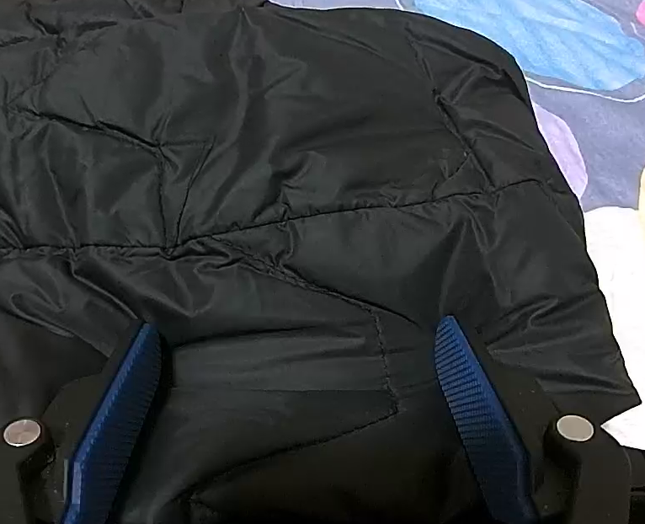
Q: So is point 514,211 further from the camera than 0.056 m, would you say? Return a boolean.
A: True
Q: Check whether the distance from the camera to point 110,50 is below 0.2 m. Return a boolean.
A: True
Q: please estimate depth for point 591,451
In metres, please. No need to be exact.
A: That's 0.07 m.
